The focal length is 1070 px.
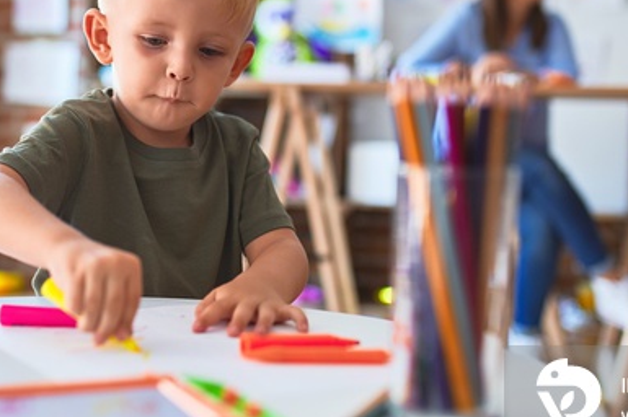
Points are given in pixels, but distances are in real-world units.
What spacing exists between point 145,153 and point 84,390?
1.93ft

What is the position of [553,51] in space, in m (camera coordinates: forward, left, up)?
(2.97, -0.66, 0.43)

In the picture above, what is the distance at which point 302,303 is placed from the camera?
11.0 ft

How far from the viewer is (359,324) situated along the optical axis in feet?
2.63

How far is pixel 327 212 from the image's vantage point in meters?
3.20

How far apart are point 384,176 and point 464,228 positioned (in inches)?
138

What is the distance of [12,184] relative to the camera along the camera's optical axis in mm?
846

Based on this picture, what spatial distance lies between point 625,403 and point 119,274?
6.48 feet

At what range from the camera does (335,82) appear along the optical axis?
274 centimetres

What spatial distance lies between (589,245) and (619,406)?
537 mm

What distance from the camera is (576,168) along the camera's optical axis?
4.00 meters

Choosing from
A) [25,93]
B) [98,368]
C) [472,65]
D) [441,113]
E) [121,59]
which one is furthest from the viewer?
[25,93]

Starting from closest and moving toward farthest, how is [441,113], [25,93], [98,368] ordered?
[441,113], [98,368], [25,93]

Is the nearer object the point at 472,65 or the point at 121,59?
the point at 121,59

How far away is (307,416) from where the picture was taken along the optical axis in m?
0.53

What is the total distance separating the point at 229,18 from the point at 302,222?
3115 millimetres

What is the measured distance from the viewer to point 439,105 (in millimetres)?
511

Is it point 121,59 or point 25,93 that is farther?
point 25,93

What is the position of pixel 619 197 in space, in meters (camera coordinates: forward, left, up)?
(3.97, -1.10, 0.04)

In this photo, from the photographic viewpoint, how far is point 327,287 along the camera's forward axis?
2.88 m

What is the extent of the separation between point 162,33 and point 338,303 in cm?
195

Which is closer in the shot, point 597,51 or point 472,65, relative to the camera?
point 472,65

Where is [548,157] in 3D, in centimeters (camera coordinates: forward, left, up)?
(283, -61, 13)
